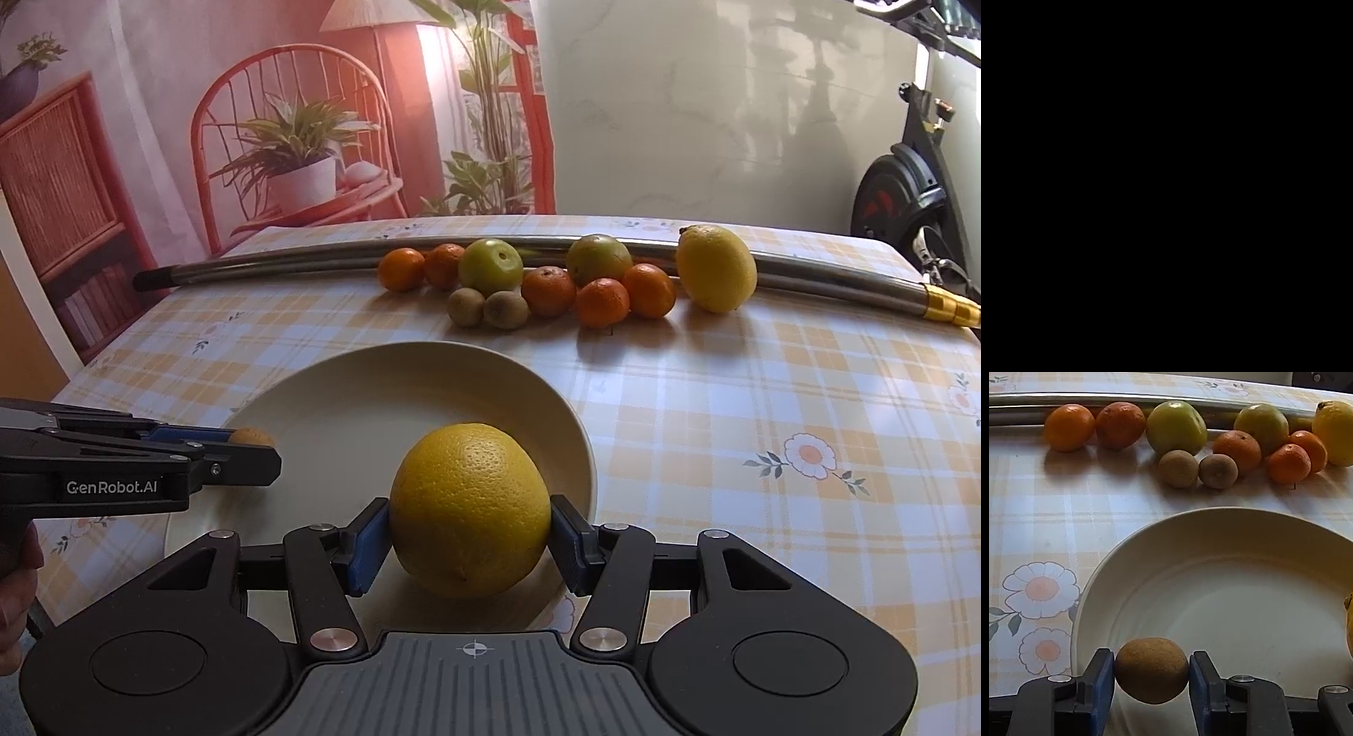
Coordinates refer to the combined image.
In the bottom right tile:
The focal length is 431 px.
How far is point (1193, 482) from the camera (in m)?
0.294
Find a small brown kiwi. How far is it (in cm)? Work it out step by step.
Position in the image: (1152, 670)
Endpoints: (1152, 636), (1152, 705)
Span in pixels = 705 - 636 = 69 px
Actual span ~ 2.4 cm
Depth = focal length * actual span / span in pixels = 431 * 2.4 / 69 = 15.0 cm
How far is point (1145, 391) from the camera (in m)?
0.428
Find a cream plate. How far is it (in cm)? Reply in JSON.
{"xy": [1215, 544], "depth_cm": 24.0}
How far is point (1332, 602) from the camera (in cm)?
23.5
